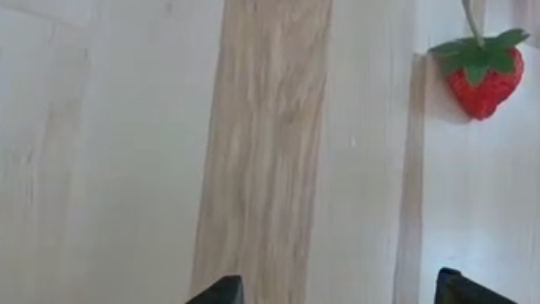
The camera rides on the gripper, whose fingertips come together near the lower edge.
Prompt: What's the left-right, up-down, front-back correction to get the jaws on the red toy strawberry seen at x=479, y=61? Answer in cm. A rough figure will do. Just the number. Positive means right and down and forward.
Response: 7, -4, 13

